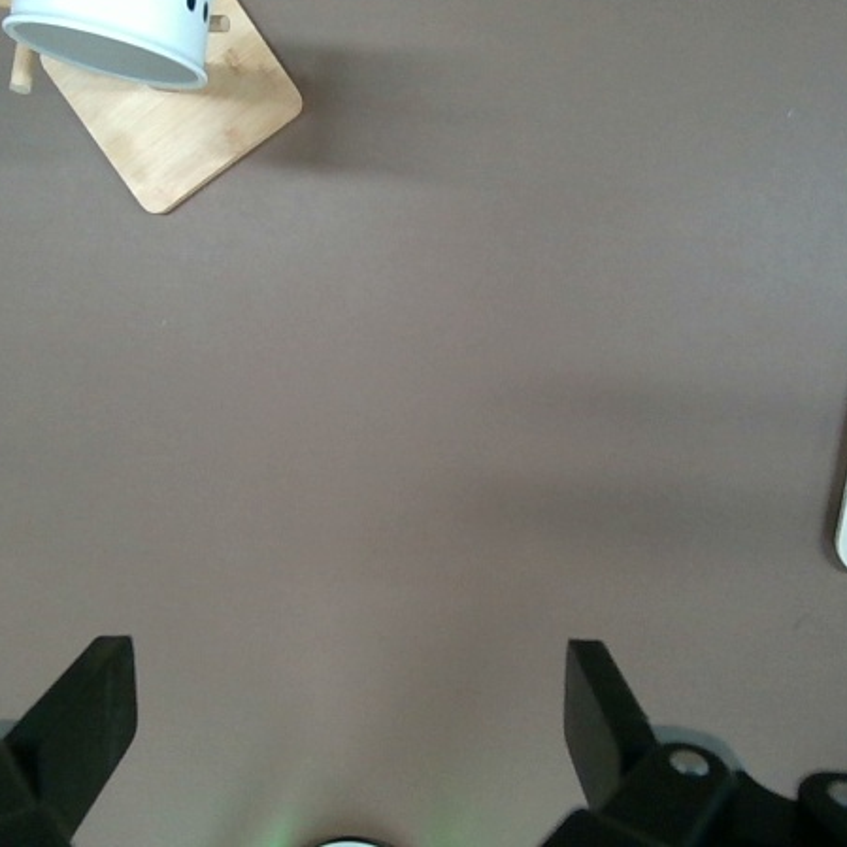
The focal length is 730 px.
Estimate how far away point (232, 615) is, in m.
0.673
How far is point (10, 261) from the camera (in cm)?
62.7
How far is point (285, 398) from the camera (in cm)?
63.9
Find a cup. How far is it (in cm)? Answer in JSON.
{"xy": [119, 8], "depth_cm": 32.2}
